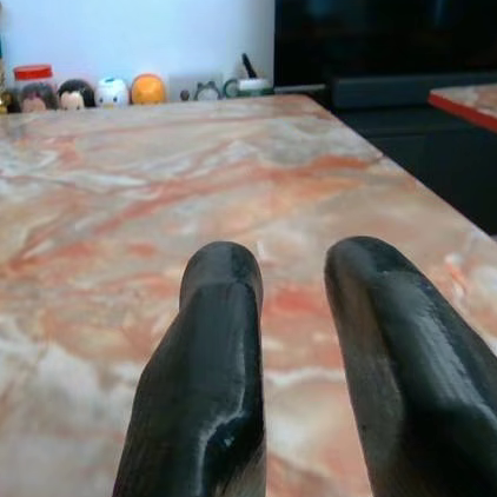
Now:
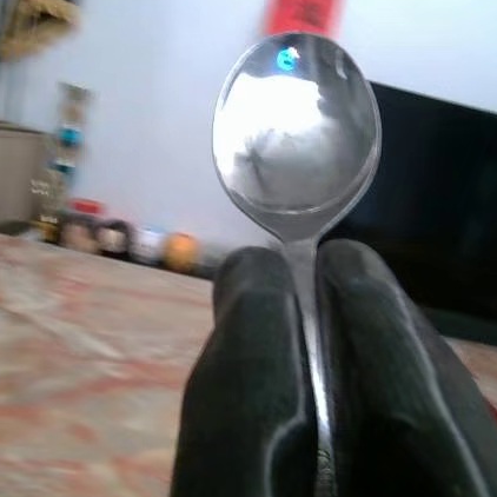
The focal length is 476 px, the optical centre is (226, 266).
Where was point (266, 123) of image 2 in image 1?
out of view
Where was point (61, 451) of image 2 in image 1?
[130, 269]
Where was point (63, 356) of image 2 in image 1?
[86, 197]
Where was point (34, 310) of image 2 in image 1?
[35, 169]
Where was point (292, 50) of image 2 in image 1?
out of view
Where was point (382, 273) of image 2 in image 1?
on the gripper
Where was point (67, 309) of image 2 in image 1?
[67, 159]
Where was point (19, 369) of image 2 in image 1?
[49, 218]
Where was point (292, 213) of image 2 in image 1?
moved
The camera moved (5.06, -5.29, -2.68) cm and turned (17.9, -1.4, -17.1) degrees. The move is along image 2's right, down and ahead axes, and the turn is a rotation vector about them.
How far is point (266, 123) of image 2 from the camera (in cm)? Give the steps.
Match in image 1: out of view, so can't triangulate
Depth ≈ 12.0 cm
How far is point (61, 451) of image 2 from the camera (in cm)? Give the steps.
Match in image 1: (130, 269)
Lens distortion: small
With the camera's turn undone = (130, 269) rotated by (-17.9, 1.4, 17.1) degrees = (119, 392)
Shift in y = 392 - 451 = -59 px
Pixels from centre = 392 - 266 = 126 px
Depth = (focal length × move down - pixels from centre × move ahead) / shift = (476 × (-5.29) - 126 × (-2.68)) / (-59) = (-2518.04 - (-337.68)) / (-59) = -2180.36 / (-59) = 37.0 cm
